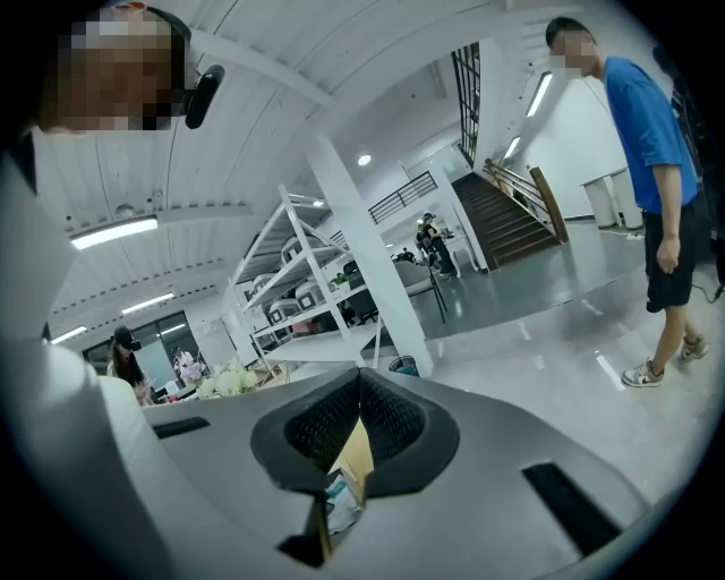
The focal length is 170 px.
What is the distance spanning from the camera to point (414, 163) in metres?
5.946

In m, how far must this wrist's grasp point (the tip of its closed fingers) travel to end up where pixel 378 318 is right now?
1.476

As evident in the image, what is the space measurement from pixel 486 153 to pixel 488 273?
10.606 feet

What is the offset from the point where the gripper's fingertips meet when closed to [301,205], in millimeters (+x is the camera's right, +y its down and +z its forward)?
(-498, -731, 1191)

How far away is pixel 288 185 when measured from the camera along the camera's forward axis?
1.881 m

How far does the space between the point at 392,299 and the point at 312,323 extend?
8.860 feet

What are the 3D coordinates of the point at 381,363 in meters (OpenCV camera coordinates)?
(0.196, 0.812, 1.739)

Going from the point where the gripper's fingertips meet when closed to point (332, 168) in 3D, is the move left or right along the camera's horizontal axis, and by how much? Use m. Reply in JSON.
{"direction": "left", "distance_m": 0.273}

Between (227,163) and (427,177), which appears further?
(427,177)

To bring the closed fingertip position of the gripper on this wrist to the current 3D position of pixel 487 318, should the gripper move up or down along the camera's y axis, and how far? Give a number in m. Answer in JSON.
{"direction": "down", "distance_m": 0.233}

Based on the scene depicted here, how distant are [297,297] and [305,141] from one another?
166.2 centimetres

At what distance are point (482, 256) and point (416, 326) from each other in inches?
78.03

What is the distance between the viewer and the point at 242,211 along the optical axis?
6.884ft

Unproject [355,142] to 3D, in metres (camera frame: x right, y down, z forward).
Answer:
(-0.230, -4.324, 4.198)

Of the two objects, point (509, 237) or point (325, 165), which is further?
point (509, 237)

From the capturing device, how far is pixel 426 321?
6.483 ft

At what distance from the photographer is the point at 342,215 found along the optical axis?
1.462 meters

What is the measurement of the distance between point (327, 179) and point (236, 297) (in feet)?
6.918

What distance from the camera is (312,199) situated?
4.486ft

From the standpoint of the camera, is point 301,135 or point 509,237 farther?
point 509,237

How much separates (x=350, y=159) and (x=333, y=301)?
5.759 m

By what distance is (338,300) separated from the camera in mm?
1216

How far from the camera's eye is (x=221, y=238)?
8.379 ft

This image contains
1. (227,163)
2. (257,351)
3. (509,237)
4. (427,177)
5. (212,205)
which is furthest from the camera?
(427,177)

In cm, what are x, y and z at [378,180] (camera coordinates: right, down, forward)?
(65.7, -437.3, 634.0)

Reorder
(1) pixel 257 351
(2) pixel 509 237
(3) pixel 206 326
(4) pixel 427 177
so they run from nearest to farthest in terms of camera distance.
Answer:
(2) pixel 509 237 → (3) pixel 206 326 → (1) pixel 257 351 → (4) pixel 427 177

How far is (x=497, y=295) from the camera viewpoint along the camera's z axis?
1622 millimetres
